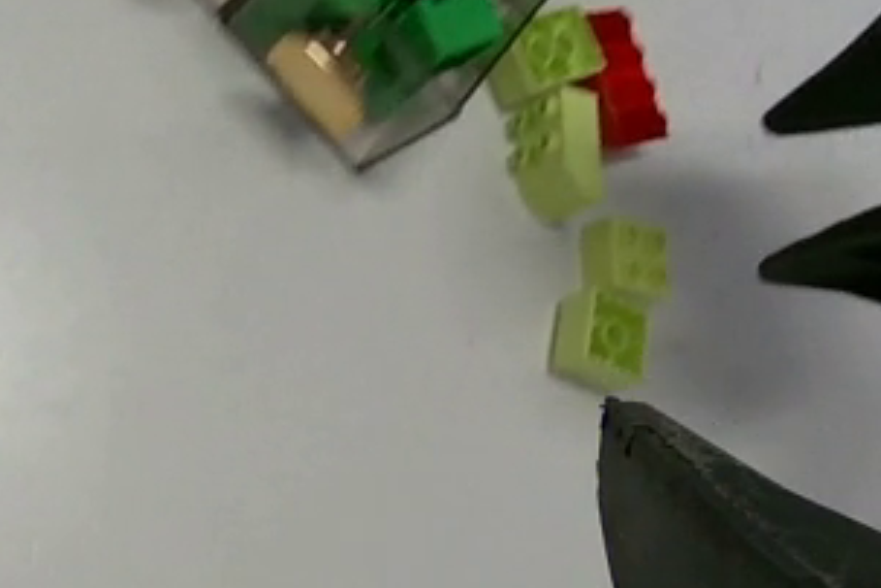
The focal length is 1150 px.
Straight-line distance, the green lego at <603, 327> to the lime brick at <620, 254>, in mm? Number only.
38

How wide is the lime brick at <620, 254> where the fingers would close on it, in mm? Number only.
37

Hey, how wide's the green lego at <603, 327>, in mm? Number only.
40

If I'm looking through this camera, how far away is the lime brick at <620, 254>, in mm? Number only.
480

